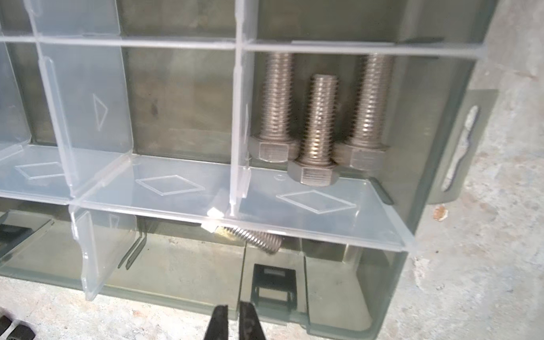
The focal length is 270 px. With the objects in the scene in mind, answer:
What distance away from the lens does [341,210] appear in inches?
5.02

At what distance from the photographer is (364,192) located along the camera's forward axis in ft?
0.478

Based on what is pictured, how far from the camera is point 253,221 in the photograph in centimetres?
11.1

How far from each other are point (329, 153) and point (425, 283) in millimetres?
116

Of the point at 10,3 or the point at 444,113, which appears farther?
the point at 10,3

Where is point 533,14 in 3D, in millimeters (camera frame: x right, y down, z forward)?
(109, -62, 130)

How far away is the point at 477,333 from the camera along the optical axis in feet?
0.673

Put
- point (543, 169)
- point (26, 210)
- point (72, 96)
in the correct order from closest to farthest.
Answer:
point (72, 96) → point (543, 169) → point (26, 210)

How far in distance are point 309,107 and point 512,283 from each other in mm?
166

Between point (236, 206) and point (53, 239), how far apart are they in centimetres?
15.7

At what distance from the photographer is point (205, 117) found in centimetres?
15.0

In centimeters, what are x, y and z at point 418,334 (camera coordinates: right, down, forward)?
(10.2, 10.9, 20.9)

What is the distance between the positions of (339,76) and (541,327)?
20.4 centimetres

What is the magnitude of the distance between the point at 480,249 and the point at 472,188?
0.130ft

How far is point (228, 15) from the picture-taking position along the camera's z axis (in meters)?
0.129

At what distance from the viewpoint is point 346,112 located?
143mm

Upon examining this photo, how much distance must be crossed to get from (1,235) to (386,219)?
0.809 ft

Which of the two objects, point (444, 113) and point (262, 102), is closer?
point (444, 113)

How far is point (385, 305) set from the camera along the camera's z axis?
135mm

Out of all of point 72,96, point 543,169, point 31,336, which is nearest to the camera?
point 72,96

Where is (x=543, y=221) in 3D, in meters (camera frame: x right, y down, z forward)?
(0.145, 0.025, 0.169)

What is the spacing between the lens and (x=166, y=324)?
0.225 metres
